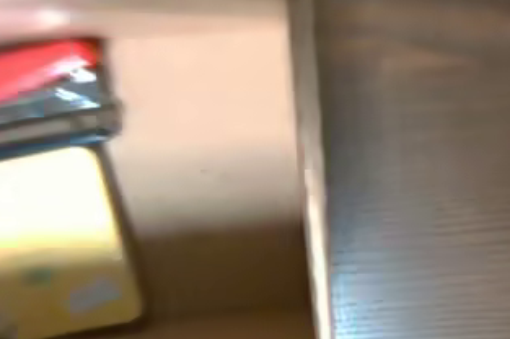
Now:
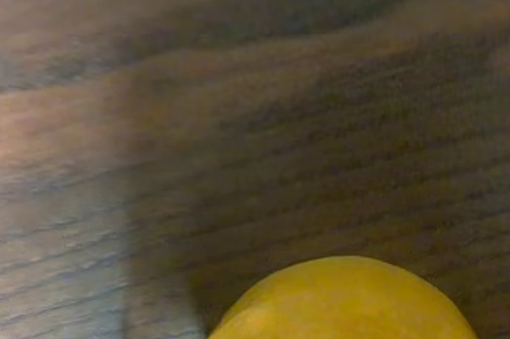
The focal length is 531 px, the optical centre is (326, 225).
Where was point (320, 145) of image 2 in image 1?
out of view
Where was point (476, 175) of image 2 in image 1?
out of view
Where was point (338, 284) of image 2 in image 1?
out of view
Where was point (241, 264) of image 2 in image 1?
out of view
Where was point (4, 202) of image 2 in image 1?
out of view
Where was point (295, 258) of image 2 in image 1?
out of view
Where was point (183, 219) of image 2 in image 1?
out of view
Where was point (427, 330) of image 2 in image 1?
out of view
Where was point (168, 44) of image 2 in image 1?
out of view
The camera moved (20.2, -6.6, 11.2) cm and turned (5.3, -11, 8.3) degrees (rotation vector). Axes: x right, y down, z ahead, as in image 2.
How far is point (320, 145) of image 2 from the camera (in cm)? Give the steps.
Same point in image 1: out of view, so can't triangulate
Depth ≈ 9.3 cm
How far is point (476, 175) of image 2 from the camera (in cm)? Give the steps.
Same point in image 1: out of view, so can't triangulate
Depth ≈ 9.2 cm
